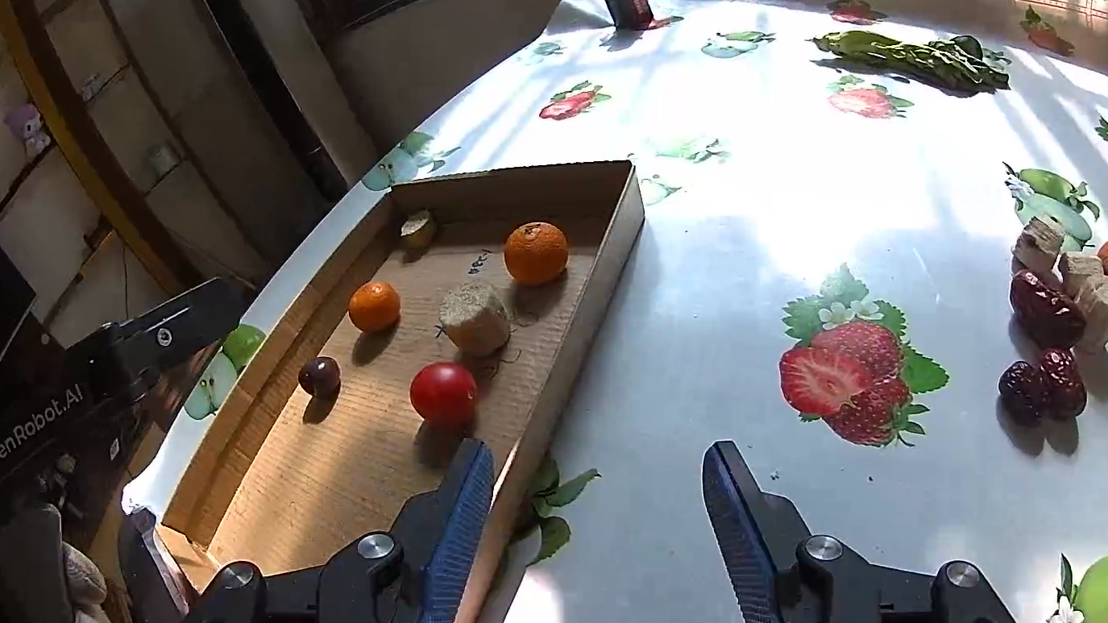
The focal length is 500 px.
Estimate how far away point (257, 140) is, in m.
1.53
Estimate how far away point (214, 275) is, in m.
1.55
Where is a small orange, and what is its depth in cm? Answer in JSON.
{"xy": [537, 247], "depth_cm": 25.6}
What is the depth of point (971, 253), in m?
0.20
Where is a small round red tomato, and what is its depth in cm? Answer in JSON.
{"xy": [443, 388], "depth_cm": 21.0}
